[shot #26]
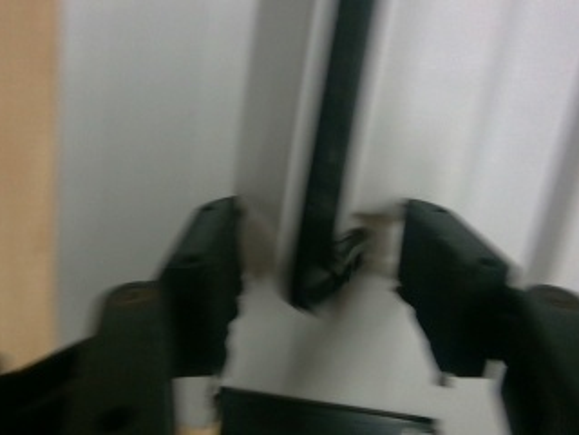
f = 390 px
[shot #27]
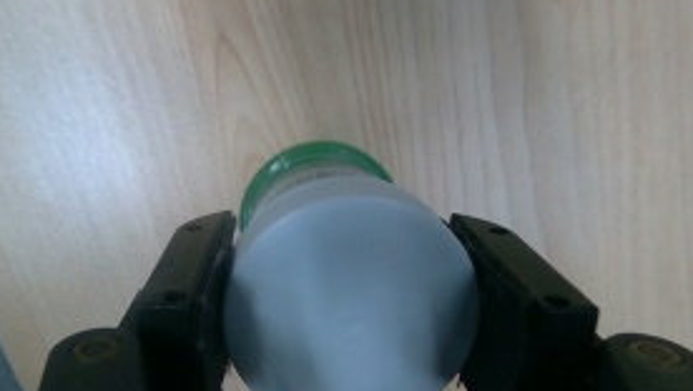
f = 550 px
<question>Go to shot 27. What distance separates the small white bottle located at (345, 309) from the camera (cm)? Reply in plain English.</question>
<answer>8 cm from the camera.</answer>
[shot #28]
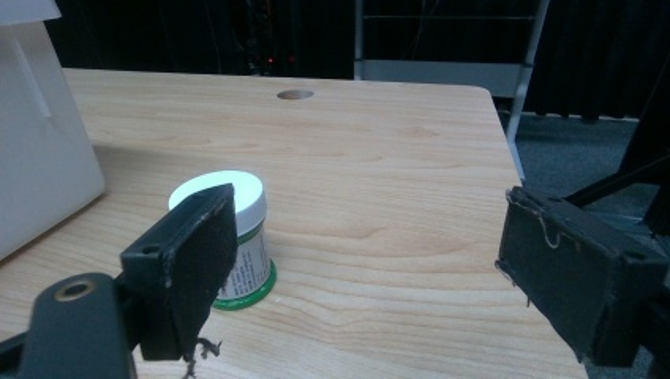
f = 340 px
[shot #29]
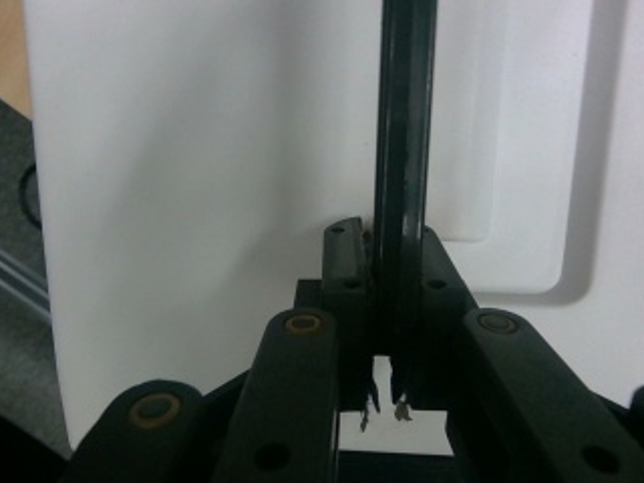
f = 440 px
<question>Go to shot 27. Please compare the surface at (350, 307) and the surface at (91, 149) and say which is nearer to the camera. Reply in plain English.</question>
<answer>It looks like the surface at (350, 307) is nearer.</answer>
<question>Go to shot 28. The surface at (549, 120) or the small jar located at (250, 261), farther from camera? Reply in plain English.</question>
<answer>The surface at (549, 120) is deeper.</answer>
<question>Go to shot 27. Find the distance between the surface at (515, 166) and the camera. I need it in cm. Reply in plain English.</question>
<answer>The surface at (515, 166) sits about 23 cm away.</answer>
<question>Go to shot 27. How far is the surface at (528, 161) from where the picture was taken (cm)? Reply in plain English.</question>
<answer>About 24 cm from the camera.</answer>
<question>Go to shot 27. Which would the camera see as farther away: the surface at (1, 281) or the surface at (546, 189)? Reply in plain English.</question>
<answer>My answer is the surface at (546, 189).</answer>
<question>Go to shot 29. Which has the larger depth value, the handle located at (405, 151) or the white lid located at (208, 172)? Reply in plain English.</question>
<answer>The white lid, it's more distant.</answer>
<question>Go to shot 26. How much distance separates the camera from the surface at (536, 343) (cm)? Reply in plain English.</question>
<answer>Its depth is about 6 cm.</answer>
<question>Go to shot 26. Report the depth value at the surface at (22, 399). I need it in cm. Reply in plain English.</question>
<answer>I'd say 6 cm.</answer>
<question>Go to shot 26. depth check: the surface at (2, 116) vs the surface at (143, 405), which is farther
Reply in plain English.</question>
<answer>The surface at (2, 116) lies farther out.</answer>
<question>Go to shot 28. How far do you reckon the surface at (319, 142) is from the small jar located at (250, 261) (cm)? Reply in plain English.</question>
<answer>Around 18 cm.</answer>
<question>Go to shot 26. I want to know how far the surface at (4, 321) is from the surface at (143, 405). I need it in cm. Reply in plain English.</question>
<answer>Roughly 30 cm in a straight line.</answer>
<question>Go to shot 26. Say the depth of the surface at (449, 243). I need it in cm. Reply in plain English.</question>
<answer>The depth is 8 cm.</answer>
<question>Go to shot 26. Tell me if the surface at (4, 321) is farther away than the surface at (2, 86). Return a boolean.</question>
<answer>True</answer>
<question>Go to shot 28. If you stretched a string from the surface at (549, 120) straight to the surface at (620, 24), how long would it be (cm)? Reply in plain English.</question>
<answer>About 55 cm.</answer>
